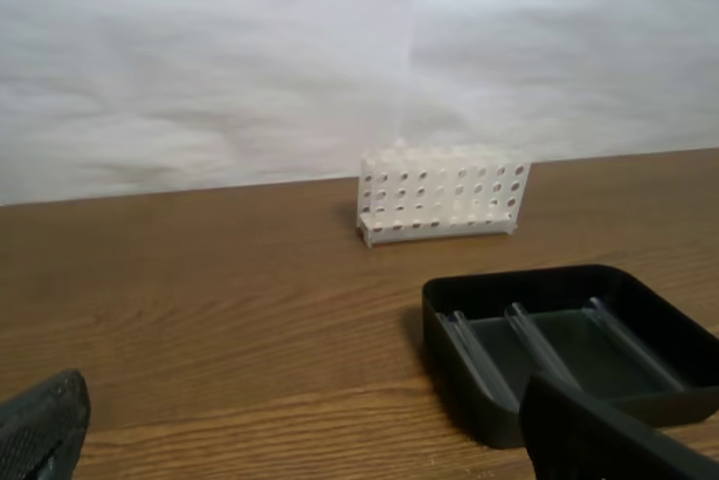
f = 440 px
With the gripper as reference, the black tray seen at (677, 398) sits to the right.
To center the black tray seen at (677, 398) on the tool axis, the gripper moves 8.9 in right and 5.3 in down.
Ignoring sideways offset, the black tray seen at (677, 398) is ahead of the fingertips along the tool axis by 5.2 in.
